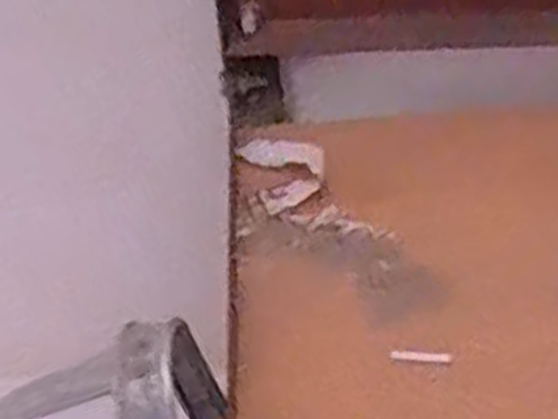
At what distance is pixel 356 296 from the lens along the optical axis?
619 millimetres

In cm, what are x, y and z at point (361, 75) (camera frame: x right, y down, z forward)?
(6.0, -9.7, 73.2)

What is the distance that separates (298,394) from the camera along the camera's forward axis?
1.850 ft

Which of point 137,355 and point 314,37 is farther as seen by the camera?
point 314,37

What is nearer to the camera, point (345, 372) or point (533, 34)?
point (345, 372)

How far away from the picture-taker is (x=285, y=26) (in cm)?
75.0

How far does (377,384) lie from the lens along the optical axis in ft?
1.87

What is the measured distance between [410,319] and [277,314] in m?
0.08

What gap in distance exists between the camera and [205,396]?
1.770ft

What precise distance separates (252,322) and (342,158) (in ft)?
0.50

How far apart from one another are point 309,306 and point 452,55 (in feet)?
0.79

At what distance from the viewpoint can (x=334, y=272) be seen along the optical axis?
632mm

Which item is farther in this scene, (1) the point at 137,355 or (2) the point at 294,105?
(2) the point at 294,105

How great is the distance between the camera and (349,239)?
65.2 cm

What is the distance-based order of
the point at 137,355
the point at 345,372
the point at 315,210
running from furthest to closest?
1. the point at 315,210
2. the point at 345,372
3. the point at 137,355

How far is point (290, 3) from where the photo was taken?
745 millimetres

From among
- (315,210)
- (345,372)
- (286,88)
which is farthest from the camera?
(286,88)

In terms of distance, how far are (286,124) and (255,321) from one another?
179 mm

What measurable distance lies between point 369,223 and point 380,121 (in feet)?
0.32

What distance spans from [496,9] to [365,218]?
0.20 metres

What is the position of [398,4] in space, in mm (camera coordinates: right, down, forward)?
(88, -150, 743)

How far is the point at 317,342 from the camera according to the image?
23.23 inches

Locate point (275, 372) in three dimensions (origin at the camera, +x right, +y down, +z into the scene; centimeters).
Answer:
(-0.2, 9.5, 57.6)
